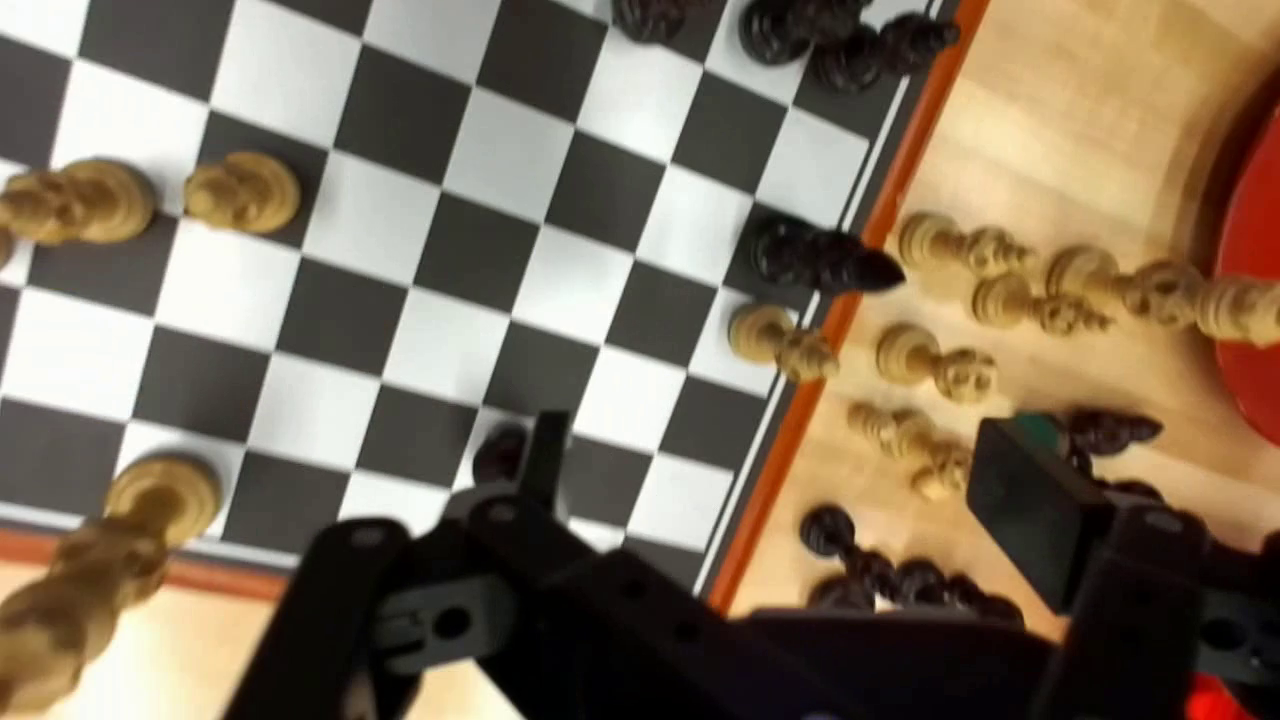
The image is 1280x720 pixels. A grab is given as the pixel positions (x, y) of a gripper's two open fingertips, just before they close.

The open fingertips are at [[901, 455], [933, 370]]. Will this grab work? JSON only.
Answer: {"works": false, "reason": "blocked"}

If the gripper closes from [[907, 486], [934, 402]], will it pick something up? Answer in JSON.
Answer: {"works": true}

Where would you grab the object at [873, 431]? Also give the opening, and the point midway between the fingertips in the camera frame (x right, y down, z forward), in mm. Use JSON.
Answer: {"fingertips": [[892, 480], [911, 406]], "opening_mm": 39, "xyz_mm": [126, 40, 357]}

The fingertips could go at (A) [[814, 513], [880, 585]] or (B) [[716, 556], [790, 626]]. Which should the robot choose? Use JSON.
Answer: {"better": "A", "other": "misses"}

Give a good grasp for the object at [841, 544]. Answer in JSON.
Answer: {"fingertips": [[818, 603], [875, 491]]}

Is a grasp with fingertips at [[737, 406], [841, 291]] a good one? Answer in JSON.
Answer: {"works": false, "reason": "blocked"}

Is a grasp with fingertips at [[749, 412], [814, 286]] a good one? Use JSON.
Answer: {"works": false, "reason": "blocked"}

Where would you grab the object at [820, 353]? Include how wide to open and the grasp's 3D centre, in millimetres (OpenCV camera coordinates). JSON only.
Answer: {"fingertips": [[748, 368], [819, 322]], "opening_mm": 34, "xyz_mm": [57, -7, 293]}

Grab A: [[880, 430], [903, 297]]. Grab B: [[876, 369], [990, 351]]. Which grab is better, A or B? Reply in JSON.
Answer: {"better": "B", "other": "slips"}

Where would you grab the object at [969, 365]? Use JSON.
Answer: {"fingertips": [[908, 406], [953, 316]]}

